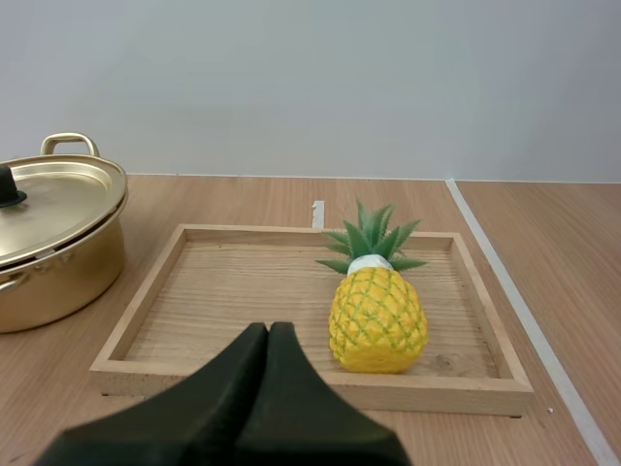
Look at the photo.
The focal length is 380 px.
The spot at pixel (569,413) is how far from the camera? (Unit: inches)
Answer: 8.9
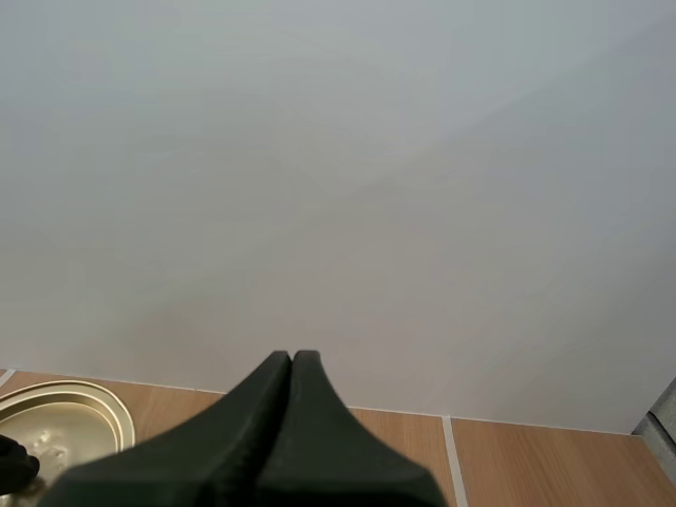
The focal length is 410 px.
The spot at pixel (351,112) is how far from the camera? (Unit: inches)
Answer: 13.8
